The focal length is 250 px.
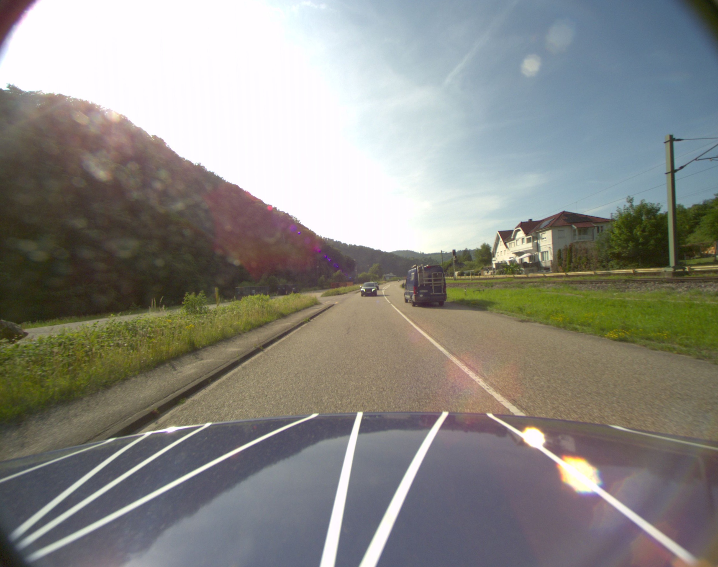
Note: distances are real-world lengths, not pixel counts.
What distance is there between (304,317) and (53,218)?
8656 centimetres

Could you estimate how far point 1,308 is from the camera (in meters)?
50.1

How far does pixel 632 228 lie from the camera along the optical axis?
89.3ft

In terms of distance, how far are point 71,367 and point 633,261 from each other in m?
40.9

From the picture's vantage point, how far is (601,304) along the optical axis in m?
9.37

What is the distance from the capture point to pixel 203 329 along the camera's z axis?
7.76 m

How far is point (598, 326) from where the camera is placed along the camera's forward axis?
277 inches

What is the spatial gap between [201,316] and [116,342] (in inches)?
162

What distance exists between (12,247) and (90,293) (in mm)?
15940

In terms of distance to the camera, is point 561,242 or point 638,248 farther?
point 561,242

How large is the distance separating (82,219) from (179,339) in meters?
94.4

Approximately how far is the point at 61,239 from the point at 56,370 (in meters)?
86.2

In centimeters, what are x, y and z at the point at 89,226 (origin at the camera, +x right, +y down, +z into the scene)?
(-7152, -1584, 6643)

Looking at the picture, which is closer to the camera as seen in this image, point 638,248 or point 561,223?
point 638,248

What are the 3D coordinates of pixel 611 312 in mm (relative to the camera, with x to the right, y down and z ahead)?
(8123, 831, 8150)

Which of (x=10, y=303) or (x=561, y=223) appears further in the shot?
(x=10, y=303)

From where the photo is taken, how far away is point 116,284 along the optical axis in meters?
74.6

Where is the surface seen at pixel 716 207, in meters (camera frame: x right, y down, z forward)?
(45.47, -10.03, 32.24)

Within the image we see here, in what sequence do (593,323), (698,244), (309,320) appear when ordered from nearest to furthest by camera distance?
1. (593,323)
2. (309,320)
3. (698,244)

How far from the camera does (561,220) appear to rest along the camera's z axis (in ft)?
155

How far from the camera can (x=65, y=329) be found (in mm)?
19592

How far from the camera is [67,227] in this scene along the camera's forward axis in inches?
2335

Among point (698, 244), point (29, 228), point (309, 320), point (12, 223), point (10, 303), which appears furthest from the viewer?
point (29, 228)
